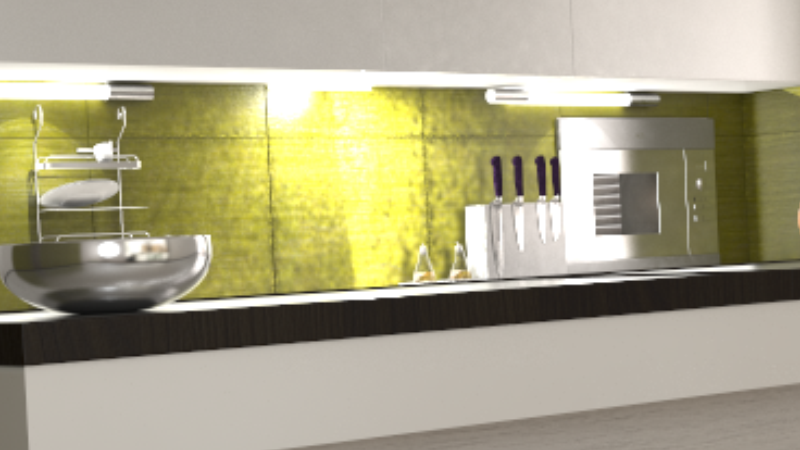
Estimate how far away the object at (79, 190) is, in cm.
440.3
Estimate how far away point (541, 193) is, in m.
5.224
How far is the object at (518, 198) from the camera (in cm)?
517.6
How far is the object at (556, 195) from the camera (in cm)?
526.2
